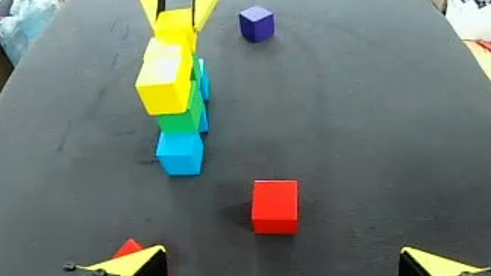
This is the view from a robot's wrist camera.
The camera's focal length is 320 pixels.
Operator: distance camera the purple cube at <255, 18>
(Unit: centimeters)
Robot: About 35.4 centimeters
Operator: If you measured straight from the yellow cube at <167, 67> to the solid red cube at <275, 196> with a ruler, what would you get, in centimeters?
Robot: About 11.9 centimeters
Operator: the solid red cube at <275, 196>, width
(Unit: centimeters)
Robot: About 3.0 centimeters
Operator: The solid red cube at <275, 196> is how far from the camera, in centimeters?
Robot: About 22.0 centimeters
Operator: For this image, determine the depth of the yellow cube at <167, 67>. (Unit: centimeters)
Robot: About 21.4 centimeters
